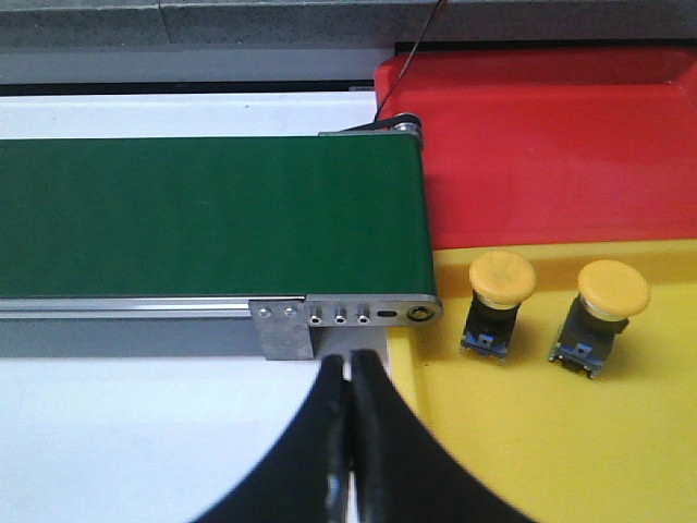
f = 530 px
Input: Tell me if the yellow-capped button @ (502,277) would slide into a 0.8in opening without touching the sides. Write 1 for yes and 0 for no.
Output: 0
